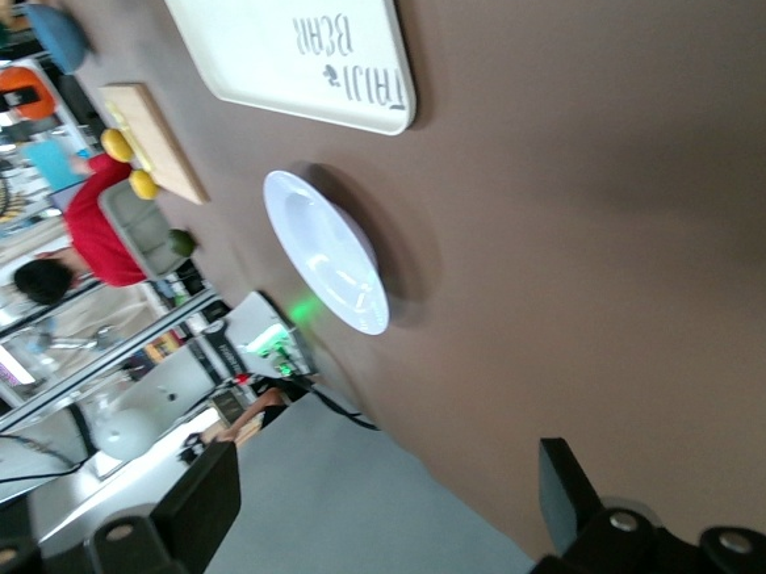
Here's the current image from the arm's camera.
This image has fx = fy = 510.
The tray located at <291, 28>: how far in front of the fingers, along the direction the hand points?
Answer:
290 mm
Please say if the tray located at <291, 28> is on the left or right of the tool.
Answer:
left
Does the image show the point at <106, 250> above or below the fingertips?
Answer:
above
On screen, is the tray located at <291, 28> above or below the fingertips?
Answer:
above
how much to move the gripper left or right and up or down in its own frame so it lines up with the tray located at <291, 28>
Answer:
98 mm left, 224 mm up
